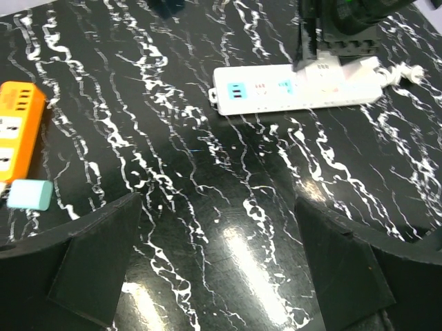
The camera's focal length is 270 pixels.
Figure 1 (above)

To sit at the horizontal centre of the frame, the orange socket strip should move right.
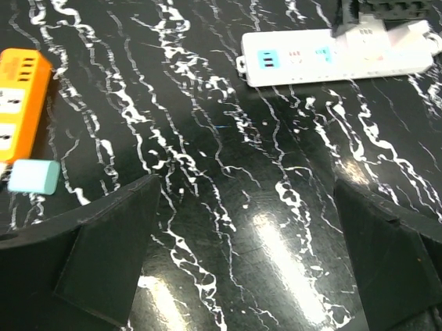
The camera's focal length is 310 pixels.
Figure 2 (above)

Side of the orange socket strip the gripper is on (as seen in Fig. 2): right
